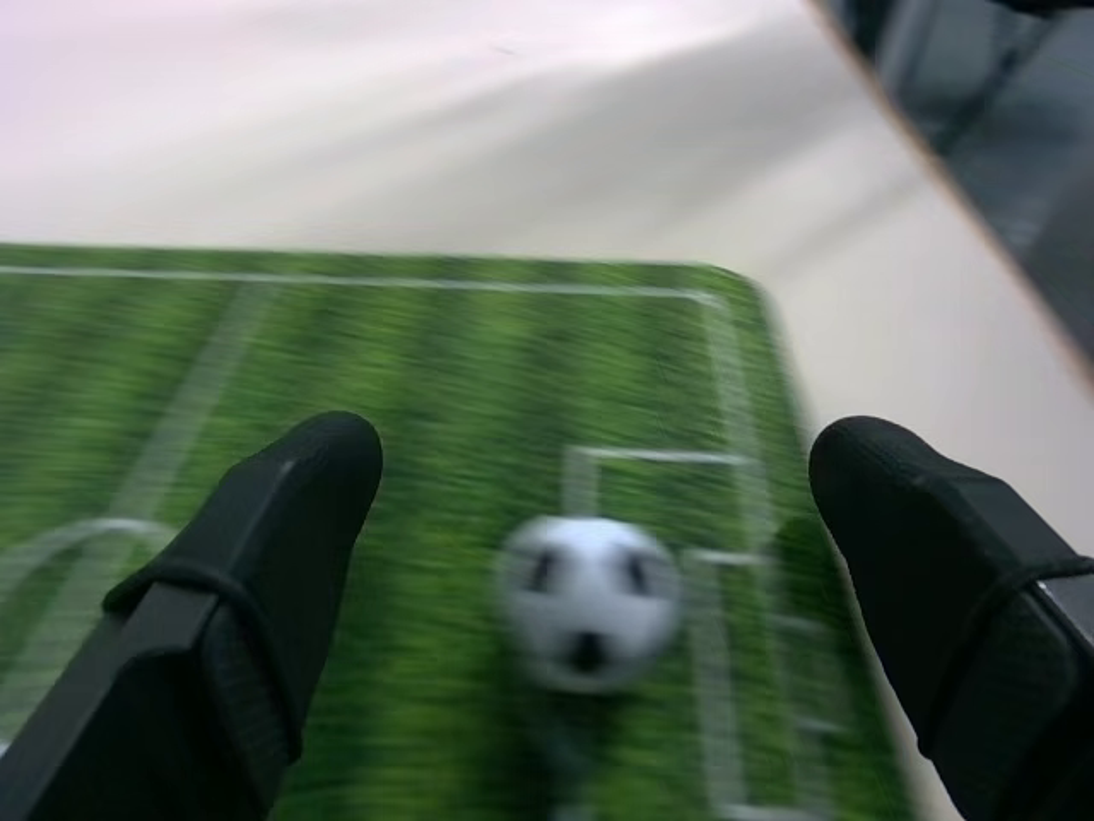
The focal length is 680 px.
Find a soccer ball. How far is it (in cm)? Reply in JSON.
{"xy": [587, 585], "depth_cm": 8.7}
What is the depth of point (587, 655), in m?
0.086
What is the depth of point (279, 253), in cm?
17.3
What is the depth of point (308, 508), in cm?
7.8
